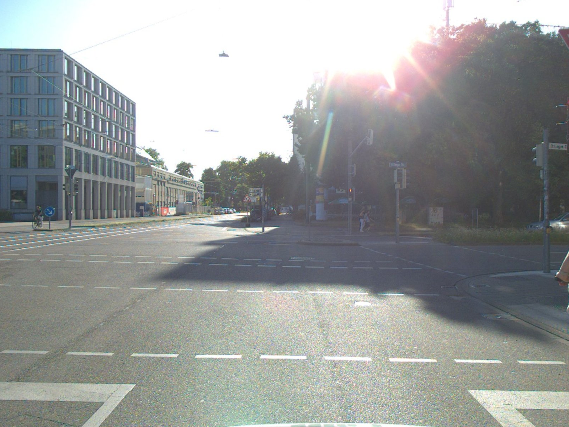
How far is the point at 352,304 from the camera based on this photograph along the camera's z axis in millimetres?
9849

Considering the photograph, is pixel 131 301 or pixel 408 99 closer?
pixel 131 301

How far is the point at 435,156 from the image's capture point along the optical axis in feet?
138

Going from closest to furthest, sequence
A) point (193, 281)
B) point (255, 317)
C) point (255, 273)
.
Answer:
1. point (255, 317)
2. point (193, 281)
3. point (255, 273)

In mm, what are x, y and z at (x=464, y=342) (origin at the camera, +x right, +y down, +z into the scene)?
(2245, 1532, 7084)

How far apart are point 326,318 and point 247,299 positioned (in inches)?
84.8

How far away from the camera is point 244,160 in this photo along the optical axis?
79058mm

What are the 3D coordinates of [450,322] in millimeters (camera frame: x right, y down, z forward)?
(2448, 1528, 8403)

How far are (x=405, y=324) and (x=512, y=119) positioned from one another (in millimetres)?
37908

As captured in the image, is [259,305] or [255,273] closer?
[259,305]

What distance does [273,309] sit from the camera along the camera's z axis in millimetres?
9184

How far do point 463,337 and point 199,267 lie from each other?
945cm

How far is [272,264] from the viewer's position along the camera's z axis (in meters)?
16.9

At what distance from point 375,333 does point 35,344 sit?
4134mm

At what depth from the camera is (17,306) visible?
921 centimetres

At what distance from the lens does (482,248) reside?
73.7 ft

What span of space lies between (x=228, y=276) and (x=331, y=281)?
251 centimetres

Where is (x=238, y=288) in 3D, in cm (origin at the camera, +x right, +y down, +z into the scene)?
(-93, 144, 1171)

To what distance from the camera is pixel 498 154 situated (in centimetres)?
4328

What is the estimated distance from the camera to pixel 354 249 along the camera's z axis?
22236mm

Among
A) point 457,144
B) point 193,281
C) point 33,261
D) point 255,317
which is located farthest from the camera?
point 457,144

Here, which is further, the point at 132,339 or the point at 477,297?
the point at 477,297

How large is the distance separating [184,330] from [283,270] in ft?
25.2
